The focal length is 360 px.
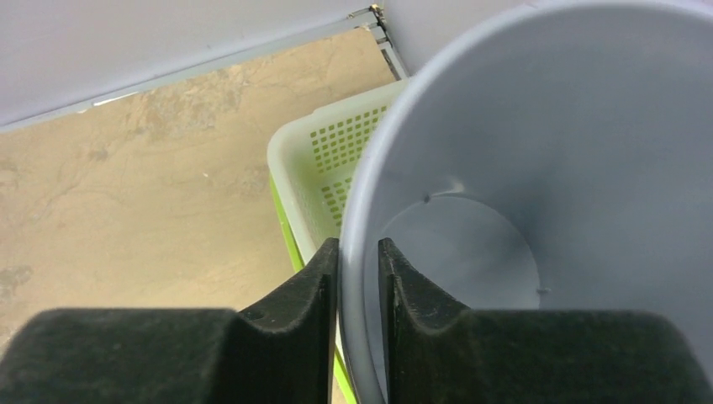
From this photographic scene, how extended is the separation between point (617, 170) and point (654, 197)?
23 mm

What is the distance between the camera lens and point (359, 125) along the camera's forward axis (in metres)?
0.395

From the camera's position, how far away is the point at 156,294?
41.6cm

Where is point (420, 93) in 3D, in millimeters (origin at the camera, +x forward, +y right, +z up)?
(136, 21, 42)

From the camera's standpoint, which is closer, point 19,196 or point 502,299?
point 502,299

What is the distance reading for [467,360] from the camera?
3.6 cm

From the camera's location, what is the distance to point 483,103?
0.178 metres

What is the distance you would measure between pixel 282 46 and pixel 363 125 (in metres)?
0.220

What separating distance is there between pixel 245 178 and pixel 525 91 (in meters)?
0.367

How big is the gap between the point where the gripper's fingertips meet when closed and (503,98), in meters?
0.103

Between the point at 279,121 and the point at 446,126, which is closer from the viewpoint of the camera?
the point at 446,126

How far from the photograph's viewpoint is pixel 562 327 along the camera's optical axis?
0.033 m

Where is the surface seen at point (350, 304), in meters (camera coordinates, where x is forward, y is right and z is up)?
(0.111, -0.004, -0.030)

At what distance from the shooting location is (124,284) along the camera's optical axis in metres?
0.416

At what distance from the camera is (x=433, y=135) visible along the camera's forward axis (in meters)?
0.179

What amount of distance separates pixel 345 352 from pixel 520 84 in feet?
0.474

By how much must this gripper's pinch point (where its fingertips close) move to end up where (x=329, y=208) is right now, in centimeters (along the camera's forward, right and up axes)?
(29.7, -4.0, 1.4)

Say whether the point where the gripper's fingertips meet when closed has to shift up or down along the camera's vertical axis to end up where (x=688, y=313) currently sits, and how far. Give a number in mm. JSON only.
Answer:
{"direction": "down", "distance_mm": 37}

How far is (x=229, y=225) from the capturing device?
0.445 m

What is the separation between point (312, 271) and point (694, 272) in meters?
0.196

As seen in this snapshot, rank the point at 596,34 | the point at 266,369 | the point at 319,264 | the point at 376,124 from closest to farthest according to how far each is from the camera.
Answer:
the point at 266,369 < the point at 319,264 < the point at 596,34 < the point at 376,124

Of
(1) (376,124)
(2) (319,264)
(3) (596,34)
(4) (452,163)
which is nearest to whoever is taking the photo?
(2) (319,264)

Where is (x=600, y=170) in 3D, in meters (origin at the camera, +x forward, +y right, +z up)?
(0.204, 0.135, 0.021)

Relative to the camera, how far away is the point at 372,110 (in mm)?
387

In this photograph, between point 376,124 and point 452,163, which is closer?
point 452,163

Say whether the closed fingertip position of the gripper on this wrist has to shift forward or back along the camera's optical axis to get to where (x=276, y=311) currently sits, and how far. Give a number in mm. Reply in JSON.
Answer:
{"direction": "back", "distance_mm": 74}
